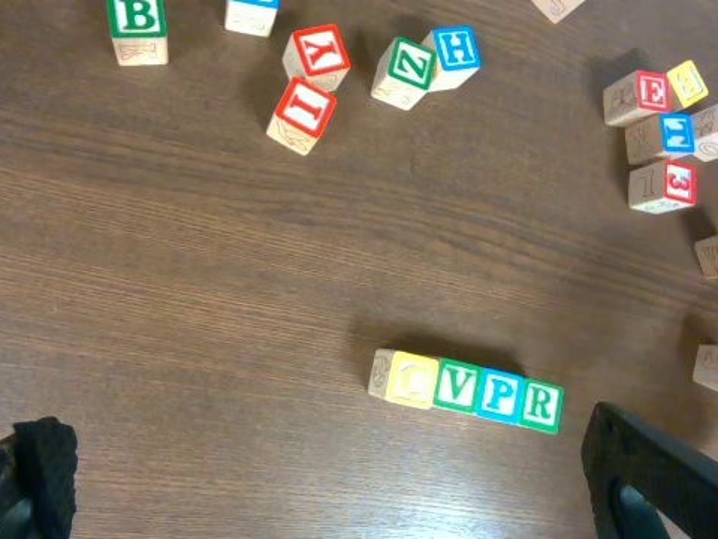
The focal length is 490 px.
Checking: how far is the point at column 244, row 126 from my camera right now (cm)? No need to be exact. about 31 cm
Does the point at column 238, row 223 fall at a range of less than 20 cm from the camera? no
Taking depth into account, what's the distance between the point at column 244, row 126 and the point at column 666, row 309 (cm)? No need to be exact. about 35 cm
